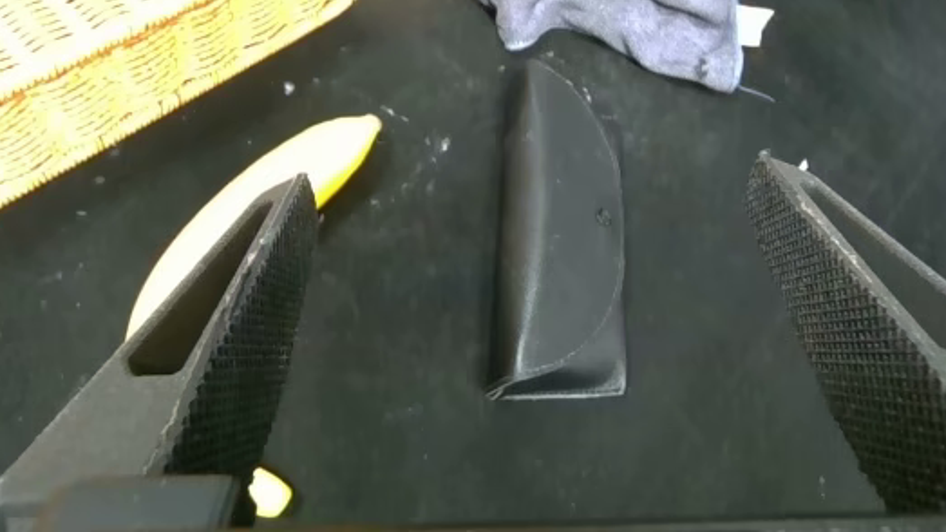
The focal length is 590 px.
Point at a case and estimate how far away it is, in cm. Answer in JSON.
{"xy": [554, 243], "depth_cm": 27.9}
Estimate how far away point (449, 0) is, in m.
0.37
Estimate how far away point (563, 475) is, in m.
0.27
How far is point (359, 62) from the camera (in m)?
0.34
